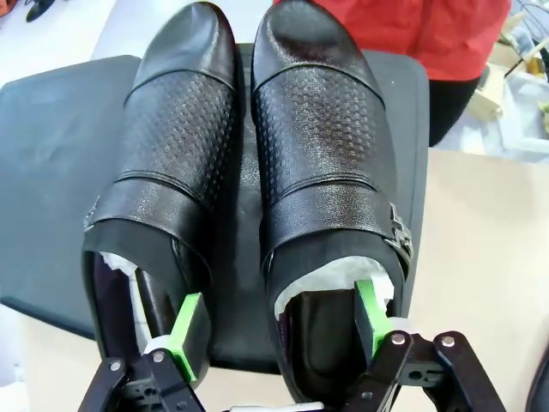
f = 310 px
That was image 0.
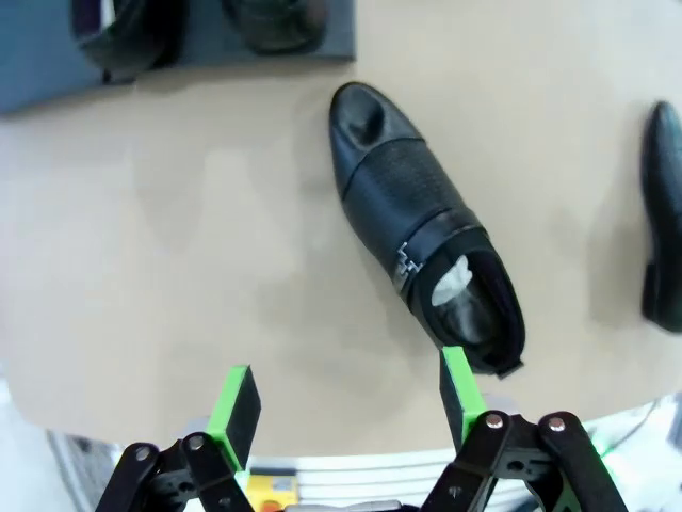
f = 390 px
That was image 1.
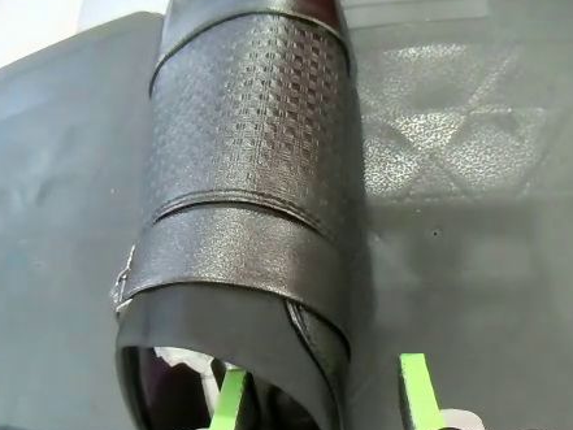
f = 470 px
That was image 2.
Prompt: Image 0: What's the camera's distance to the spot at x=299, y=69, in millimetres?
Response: Around 162 mm

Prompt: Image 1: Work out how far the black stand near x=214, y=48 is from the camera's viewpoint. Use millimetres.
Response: Around 268 mm

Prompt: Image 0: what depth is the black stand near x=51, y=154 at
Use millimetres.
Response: Around 229 mm

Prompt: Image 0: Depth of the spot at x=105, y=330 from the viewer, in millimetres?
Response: Around 162 mm

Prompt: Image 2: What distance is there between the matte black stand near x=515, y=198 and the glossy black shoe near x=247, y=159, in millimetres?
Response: Around 113 mm

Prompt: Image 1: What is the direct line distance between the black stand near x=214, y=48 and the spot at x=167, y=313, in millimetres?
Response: Around 249 mm

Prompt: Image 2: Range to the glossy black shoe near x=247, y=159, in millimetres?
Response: Around 136 mm

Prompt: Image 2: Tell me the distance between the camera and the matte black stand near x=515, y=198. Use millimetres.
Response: Around 177 mm

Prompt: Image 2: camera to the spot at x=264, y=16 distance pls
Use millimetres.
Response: Around 157 mm

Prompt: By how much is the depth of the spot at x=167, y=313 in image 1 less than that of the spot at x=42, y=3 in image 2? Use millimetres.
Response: 1462 mm

